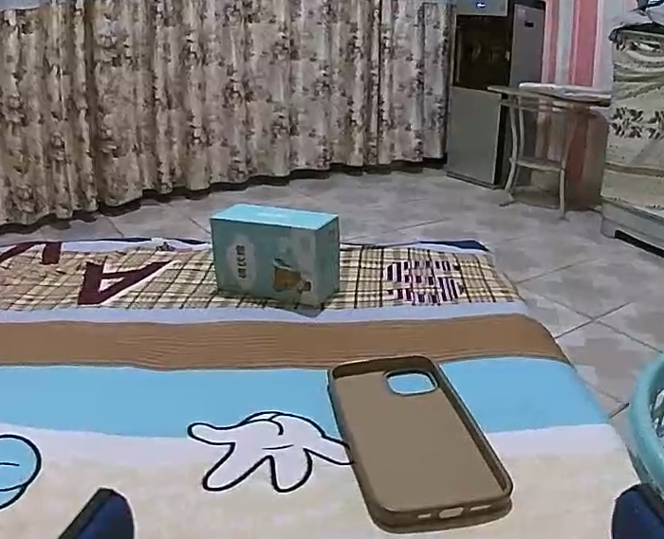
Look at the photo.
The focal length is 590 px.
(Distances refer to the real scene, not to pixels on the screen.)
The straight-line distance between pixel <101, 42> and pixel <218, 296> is 2.1 m.
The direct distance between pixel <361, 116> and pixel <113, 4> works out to 1.4 m.
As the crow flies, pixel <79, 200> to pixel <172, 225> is 0.5 m.
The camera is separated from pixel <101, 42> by 2.1 m.
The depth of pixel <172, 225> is 2.3 m.
